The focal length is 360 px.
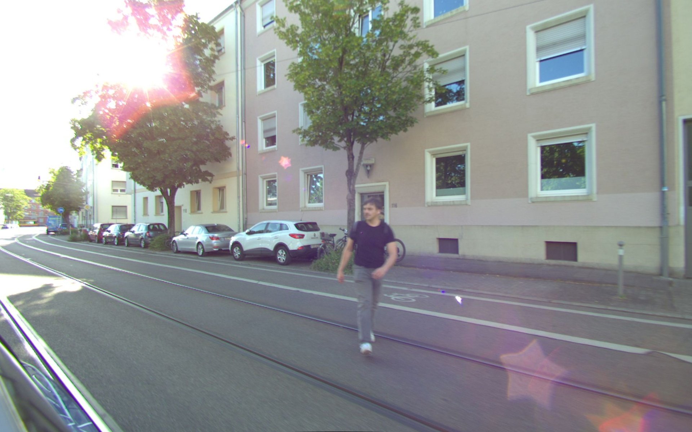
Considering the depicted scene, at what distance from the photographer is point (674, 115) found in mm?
8479

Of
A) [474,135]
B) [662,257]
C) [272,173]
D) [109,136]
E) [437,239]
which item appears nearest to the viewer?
[662,257]

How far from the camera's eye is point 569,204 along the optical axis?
9.93m

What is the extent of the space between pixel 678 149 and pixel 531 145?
10.5 ft

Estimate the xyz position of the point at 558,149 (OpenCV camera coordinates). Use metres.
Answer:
(6.20, -1.82, 10.25)

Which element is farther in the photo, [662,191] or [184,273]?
[184,273]

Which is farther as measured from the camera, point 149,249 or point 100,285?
point 149,249

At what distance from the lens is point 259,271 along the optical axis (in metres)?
12.1

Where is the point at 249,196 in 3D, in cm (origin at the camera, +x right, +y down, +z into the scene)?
(-514, -102, 2025)

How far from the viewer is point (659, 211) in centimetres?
869

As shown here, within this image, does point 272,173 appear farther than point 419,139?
Yes

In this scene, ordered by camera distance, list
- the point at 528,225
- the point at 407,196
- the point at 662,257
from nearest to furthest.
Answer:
the point at 662,257, the point at 528,225, the point at 407,196

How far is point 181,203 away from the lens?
25.7 meters

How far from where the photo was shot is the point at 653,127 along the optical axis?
8.76 m

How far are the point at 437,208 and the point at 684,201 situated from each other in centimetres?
623

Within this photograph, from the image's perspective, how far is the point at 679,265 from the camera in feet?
27.5

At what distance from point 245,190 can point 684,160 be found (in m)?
18.0

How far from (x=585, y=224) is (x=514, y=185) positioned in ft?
6.91

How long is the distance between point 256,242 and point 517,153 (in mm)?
9345

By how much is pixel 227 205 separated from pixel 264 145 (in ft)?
14.4

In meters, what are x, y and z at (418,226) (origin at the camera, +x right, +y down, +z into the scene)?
(2.82, 0.41, 13.06)

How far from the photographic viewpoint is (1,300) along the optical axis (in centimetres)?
728

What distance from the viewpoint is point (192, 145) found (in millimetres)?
18372
